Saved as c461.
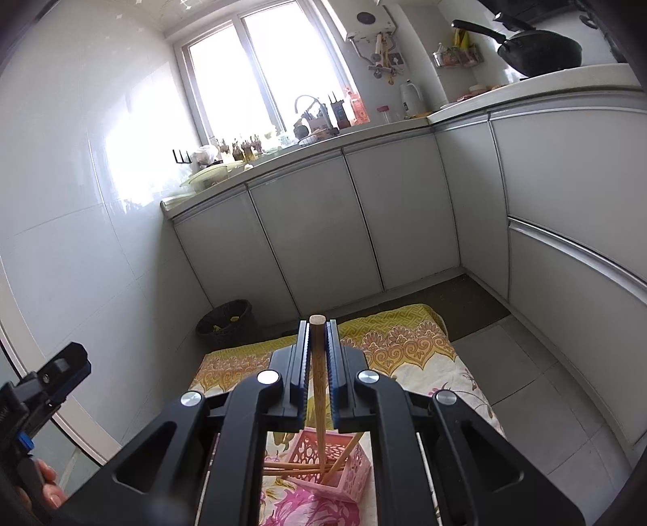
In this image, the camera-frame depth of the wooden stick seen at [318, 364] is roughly 12 cm.
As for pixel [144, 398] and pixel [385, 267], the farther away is pixel [385, 267].
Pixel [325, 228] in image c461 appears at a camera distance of 100 cm.
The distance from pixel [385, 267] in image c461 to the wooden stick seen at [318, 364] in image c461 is 99 cm.
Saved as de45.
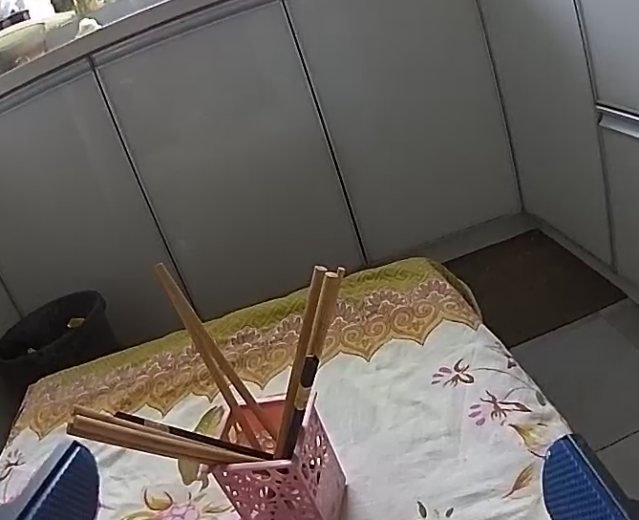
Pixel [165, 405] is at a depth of 66 cm.
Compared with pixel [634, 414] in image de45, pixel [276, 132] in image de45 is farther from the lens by 39 cm.
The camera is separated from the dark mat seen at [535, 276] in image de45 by 124 cm.
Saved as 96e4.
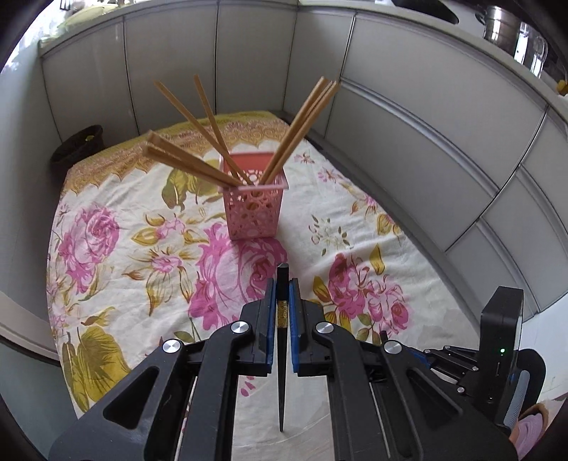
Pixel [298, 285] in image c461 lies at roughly 109 cm from the camera.
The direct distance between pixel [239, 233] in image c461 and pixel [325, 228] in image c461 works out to 35 cm.
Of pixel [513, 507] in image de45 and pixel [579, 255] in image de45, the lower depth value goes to pixel [513, 507] in image de45.
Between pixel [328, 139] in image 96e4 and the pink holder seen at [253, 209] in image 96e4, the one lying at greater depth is pixel [328, 139] in image 96e4.
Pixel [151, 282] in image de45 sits 127 cm from the camera.
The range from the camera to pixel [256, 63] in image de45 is 114 cm.
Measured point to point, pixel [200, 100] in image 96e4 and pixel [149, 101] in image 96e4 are 25 cm apart.
